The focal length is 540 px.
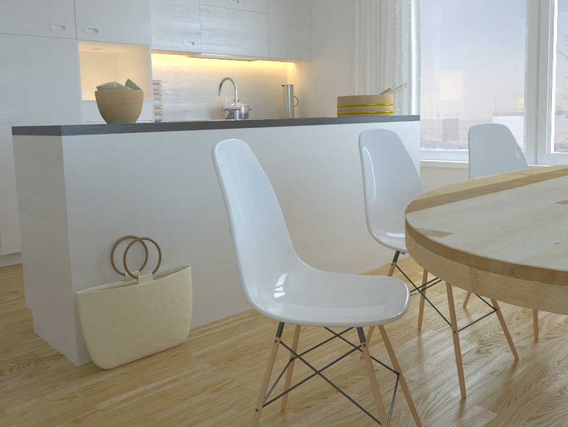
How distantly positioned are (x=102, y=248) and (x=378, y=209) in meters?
1.12

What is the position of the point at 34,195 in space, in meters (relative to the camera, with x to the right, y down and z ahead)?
(-1.08, -0.08, 2.34)

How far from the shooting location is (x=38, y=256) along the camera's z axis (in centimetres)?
239

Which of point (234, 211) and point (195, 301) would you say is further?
point (195, 301)

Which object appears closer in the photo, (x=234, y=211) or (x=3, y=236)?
(x=234, y=211)

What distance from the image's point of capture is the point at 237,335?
2.47 metres

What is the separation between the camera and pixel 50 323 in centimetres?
239

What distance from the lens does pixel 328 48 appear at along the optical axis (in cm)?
547

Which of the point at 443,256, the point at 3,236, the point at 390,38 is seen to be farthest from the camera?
the point at 390,38

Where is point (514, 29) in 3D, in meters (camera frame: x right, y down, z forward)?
(1.81, -1.43, 4.17)

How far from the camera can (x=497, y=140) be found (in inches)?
108

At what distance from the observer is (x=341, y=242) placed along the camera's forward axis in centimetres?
321

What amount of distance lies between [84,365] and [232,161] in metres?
1.21

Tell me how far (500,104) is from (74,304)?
360 centimetres

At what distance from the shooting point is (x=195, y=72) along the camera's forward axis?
516 centimetres

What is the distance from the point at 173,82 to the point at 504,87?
2.90m

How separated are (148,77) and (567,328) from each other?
11.0 ft

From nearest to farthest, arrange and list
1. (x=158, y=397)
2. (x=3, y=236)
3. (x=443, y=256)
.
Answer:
(x=443, y=256), (x=158, y=397), (x=3, y=236)

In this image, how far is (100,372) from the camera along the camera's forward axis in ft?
7.02

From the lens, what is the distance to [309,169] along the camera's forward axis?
2.96 metres

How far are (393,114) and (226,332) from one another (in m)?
3.03

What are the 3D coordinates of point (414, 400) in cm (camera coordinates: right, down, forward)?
(44, 63, 188)

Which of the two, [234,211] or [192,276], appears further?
[192,276]
